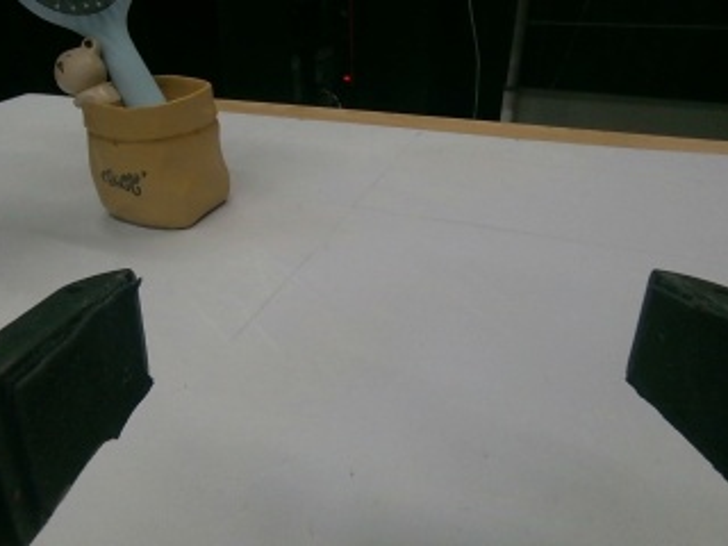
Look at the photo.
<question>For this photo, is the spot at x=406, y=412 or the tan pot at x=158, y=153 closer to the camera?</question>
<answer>Looks like the spot at x=406, y=412.</answer>
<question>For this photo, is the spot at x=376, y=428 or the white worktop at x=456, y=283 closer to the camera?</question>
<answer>Looks like the spot at x=376, y=428.</answer>
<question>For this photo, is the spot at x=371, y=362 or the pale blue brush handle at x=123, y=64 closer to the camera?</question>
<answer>Looks like the spot at x=371, y=362.</answer>
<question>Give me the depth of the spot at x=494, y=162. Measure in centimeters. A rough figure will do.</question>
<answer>Roughly 37 cm from the viewpoint.</answer>
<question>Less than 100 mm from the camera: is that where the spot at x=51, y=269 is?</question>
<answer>No.</answer>
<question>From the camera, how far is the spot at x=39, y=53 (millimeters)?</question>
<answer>I'd say 1241 mm.</answer>
